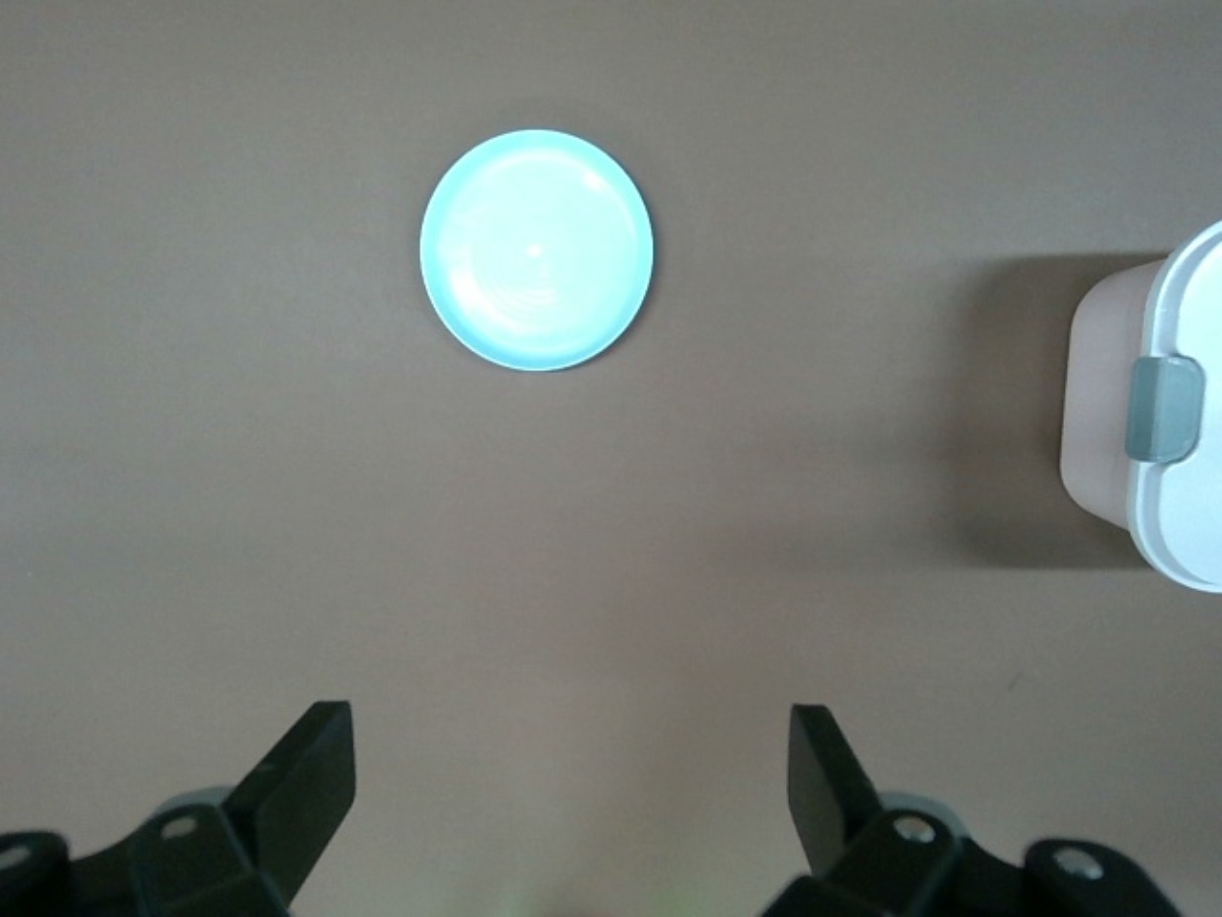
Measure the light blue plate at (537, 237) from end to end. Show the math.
Physical size ≈ 18.4 cm
Edges: (536, 130), (536, 369)
Size in pixels = 369 - 130 = 239 px
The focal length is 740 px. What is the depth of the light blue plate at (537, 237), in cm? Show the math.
Depth = focal length · physical size / size in pixels = 740 · 18.4 / 239 = 57.0 cm
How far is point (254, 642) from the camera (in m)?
0.66
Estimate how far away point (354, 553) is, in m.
0.64
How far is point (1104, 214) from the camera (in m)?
0.58
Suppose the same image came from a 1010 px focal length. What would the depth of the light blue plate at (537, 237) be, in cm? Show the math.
Depth = focal length · physical size / size in pixels = 1010 · 18.4 / 239 = 77.8 cm
